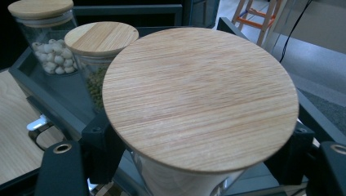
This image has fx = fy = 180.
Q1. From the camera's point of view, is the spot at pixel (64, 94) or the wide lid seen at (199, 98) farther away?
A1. I think the spot at pixel (64, 94).

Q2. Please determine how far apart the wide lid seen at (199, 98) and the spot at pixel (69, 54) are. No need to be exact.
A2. Around 23 centimeters.

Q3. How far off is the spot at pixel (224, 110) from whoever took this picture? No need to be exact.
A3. Looks like 6 centimeters.

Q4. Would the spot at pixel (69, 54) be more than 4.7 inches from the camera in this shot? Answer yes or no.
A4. yes

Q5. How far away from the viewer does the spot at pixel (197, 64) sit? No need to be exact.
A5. 8 centimeters.

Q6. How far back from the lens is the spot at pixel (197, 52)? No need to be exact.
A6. Roughly 8 centimeters.

